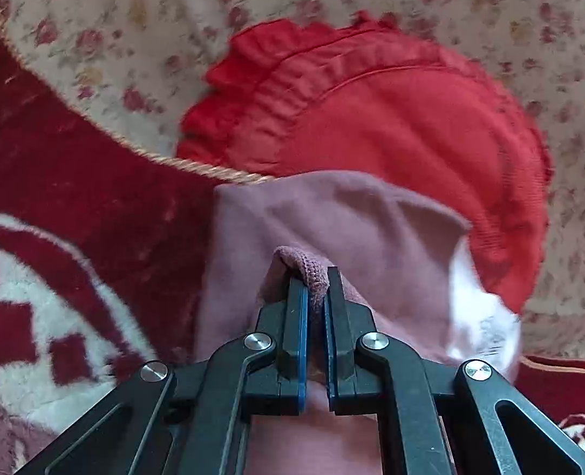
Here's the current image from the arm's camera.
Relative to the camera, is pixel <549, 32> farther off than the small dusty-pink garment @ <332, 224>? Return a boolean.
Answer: true
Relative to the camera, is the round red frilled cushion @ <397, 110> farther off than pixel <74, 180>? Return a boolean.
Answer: true
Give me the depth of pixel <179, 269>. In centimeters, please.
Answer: 16 centimeters
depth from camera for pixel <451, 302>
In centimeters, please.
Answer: 20 centimeters
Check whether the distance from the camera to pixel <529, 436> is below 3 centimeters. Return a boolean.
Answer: false
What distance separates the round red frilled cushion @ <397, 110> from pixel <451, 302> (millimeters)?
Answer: 132 millimeters
